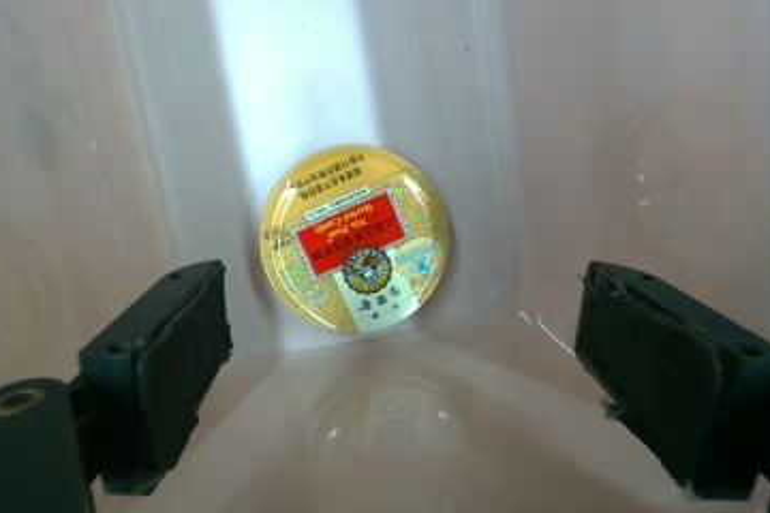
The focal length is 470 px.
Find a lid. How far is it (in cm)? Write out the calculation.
Pixel: (353, 225)
Endpoints: (262, 239), (448, 239)
Size in pixels = 448 - 262 = 186 px
Physical size ≈ 6.7 cm
Distance from the camera = focal length · physical size / size in pixels = 470 · 6.7 / 186 = 16.9 cm
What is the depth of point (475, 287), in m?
0.198
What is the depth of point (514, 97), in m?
0.186
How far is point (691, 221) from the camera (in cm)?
20.3
